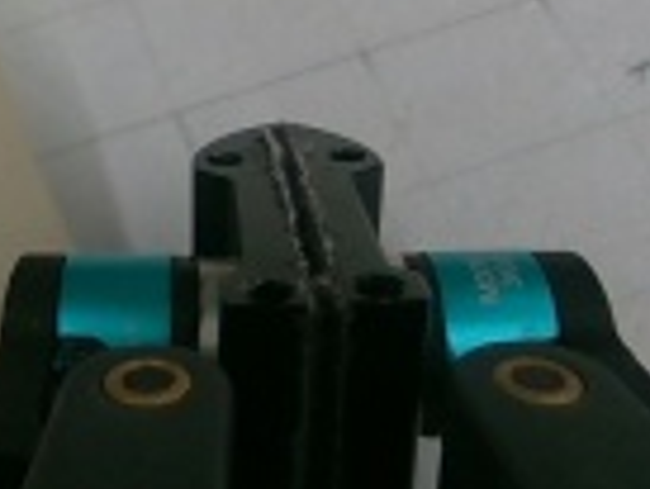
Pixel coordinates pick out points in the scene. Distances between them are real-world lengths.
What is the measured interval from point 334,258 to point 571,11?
68 millimetres

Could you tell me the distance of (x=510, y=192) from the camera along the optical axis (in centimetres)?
12.0

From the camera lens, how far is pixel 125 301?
7.5 centimetres

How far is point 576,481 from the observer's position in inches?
2.42

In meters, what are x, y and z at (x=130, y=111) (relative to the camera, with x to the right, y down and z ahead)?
(-0.024, -0.016, 0.123)

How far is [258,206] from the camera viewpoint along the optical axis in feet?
0.277

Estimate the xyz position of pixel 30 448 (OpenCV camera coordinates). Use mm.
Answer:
(-20, 13, 67)

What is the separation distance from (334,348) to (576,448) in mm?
18

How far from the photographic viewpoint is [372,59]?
5.01 inches

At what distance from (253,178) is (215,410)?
0.030 m

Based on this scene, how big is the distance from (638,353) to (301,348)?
0.170 feet

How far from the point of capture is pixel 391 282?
0.076 metres

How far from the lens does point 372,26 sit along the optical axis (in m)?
0.129

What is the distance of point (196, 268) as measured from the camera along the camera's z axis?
79 millimetres

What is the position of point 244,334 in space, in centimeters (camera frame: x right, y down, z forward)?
(-0.6, 0.6, 7.3)

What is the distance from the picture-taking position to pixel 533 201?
0.120 metres

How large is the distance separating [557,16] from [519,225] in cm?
3.0
